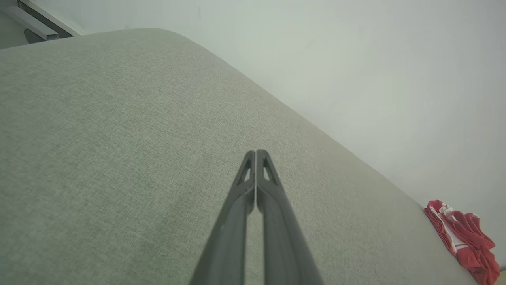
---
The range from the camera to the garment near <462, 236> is 45.9 cm.
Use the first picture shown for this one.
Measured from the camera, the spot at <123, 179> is 16.5 cm away.
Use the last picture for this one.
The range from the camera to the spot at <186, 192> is 18.8 cm.
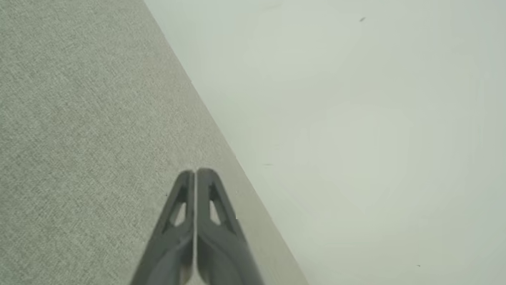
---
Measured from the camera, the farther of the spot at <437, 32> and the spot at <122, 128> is the spot at <437, 32>.
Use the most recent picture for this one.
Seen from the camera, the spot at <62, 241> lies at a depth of 18.0 cm.
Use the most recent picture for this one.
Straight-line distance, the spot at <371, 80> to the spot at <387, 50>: 5.5 cm.
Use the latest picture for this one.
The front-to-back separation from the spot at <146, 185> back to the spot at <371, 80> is 38.8 cm.
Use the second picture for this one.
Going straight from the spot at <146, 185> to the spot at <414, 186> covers 64.1 cm.
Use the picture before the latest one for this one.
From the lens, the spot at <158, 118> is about 22.3 cm away.
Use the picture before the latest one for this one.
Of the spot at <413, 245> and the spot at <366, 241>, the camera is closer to the spot at <366, 241>.
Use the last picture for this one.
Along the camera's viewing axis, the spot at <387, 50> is 65.4 cm out.
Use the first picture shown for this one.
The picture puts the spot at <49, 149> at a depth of 14.7 cm.
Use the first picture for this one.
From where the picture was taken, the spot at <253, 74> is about 64.2 cm away.
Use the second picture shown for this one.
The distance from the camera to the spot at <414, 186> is 76.9 cm.
